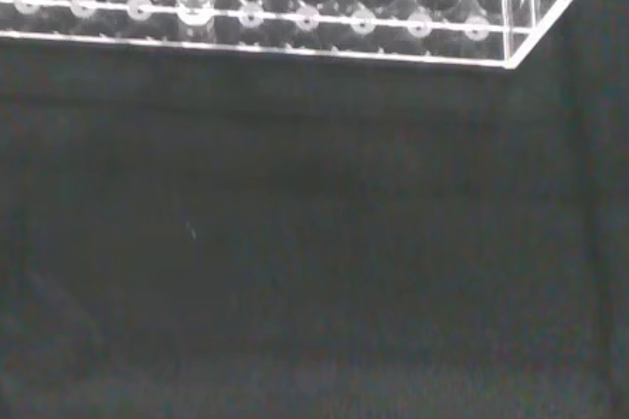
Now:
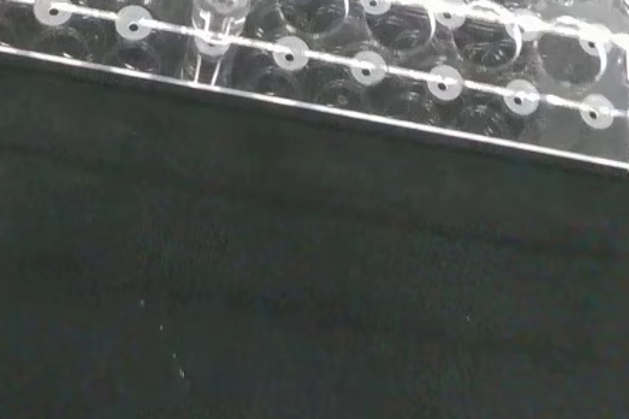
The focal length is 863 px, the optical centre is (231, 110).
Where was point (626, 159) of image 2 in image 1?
[501, 59]
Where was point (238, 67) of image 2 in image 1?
[218, 29]
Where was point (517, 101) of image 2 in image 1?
[417, 28]
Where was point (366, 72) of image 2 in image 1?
[306, 22]
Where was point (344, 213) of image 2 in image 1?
[299, 120]
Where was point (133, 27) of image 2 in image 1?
[140, 11]
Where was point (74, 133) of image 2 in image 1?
[110, 88]
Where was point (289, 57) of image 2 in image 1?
[251, 18]
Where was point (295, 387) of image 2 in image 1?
[273, 236]
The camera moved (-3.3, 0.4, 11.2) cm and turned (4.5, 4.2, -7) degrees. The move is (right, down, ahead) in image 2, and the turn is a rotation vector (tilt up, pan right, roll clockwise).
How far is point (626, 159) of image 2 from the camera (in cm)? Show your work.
Match in image 1: (501, 59)
Lens distortion: small
Without the rotation = (501, 59) rotated by (-4.5, -4.2, 7) degrees = (433, 156)
Parallax in x = 433 - 626 = -193 px
Pixels from centre = 433 - 231 = 202 px
Depth = (focal length × move right - pixels from centre × move ahead) / parallax = (863 × (-3.3) - 202 × 11.2) / (-193) = (-2847.9 - 2262.4) / (-193) = -5110.3 / (-193) = 26.5 cm
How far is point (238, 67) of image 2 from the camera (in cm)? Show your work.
Match in image 1: (218, 29)
Lens distortion: small
Without the rotation = (218, 29) rotated by (-4.5, -4.2, 7) degrees = (161, 92)
Parallax in x = 161 - 238 = -77 px
Pixels from centre = 161 - 231 = -70 px
Depth = (focal length × move right - pixels from centre × move ahead) / parallax = (863 × (-3.3) - (-70) × 11.2) / (-77) = (-2847.9 - (-784)) / (-77) = -2063.9 / (-77) = 26.8 cm
